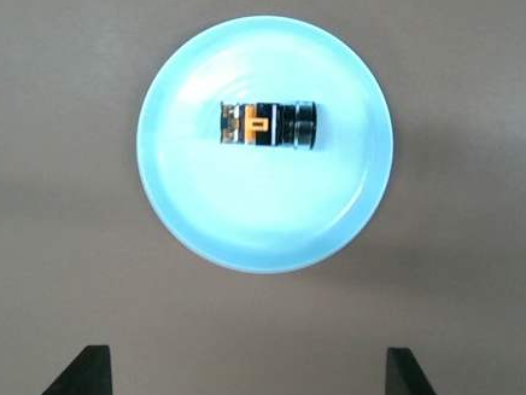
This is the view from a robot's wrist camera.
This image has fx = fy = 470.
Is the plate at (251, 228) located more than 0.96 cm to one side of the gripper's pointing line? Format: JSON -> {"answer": true}
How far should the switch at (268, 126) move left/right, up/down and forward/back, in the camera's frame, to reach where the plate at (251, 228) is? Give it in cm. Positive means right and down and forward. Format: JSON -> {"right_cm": -1.4, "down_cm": 7.3, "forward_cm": 4.3}
